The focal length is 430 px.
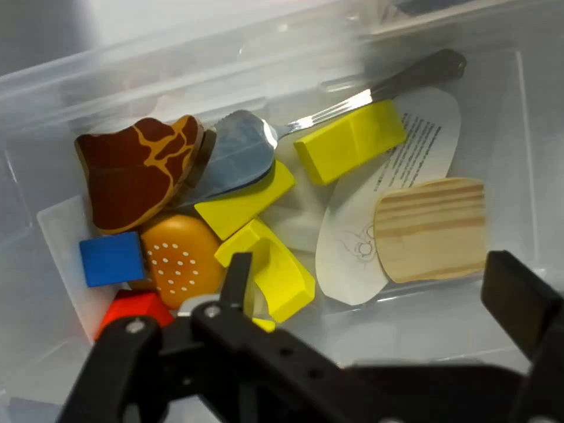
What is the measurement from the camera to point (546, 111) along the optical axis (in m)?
0.254

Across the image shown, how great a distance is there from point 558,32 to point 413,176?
0.365ft

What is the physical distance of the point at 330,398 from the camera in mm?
76

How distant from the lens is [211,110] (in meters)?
0.272

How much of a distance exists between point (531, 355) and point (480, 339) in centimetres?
19.9

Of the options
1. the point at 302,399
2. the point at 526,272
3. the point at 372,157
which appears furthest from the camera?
the point at 372,157

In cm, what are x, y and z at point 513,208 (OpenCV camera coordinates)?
(14.9, -0.2, 27.4)

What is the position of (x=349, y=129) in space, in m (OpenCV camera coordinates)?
(0.038, -0.046, 0.243)

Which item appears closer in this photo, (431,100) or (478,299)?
(431,100)

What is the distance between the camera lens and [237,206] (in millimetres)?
262

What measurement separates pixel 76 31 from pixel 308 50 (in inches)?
5.52

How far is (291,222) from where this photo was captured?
28.3 centimetres

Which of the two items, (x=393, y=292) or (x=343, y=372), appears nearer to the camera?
(x=343, y=372)

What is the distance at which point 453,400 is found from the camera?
8.4cm

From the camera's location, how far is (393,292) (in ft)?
0.994

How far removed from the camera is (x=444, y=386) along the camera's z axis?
8.8 cm

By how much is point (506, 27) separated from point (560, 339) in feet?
0.686

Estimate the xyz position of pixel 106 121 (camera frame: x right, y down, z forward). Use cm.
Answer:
(-11.2, -5.8, 28.0)

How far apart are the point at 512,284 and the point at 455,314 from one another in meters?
0.180

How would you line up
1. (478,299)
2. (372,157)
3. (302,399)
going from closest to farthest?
(302,399) < (372,157) < (478,299)

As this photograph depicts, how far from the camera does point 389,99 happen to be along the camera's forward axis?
0.258 meters

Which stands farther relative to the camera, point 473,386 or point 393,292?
point 393,292

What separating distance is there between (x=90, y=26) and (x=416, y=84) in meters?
0.198
